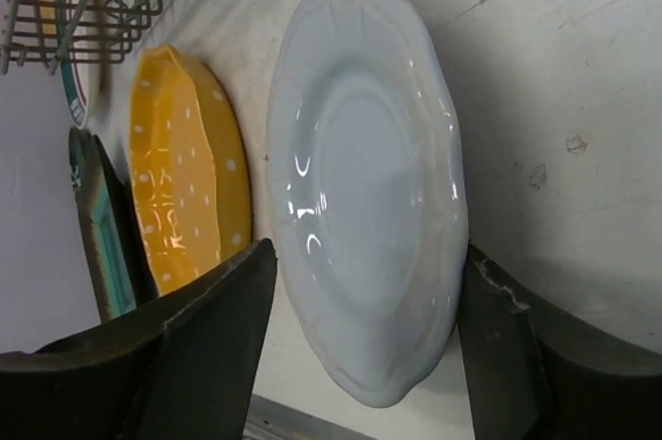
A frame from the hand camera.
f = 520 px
If the hand keeps moving straight where it points, how far until the fingertips are level with the yellow scalloped plate at (190, 180)? The forward distance from the fingertips along the tool axis to the yellow scalloped plate at (190, 180) is 157 mm.
My fingers vs the yellow scalloped plate at (190, 180): how far apart, left to right? The left-right offset of the yellow scalloped plate at (190, 180) with respect to the end effector is 132 mm left.
